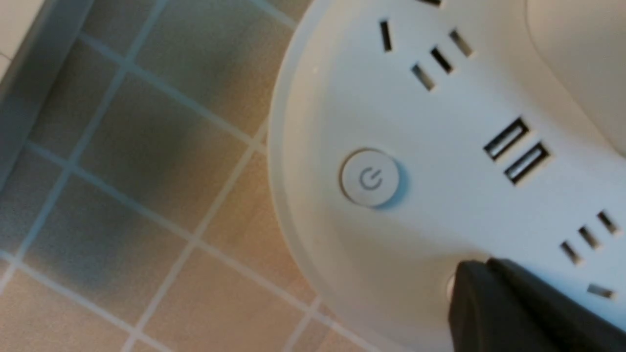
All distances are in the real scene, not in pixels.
Euclidean distance the spot at pixel (571,216) to the spot at pixel (273,106): 8.4cm
farther one between the spot at pixel (171,125) and the spot at pixel (331,230): the spot at pixel (171,125)
Euclidean the spot at pixel (540,32)–the spot at pixel (325,125): 5.7cm
the spot at pixel (540,32) observed depth: 10.8cm
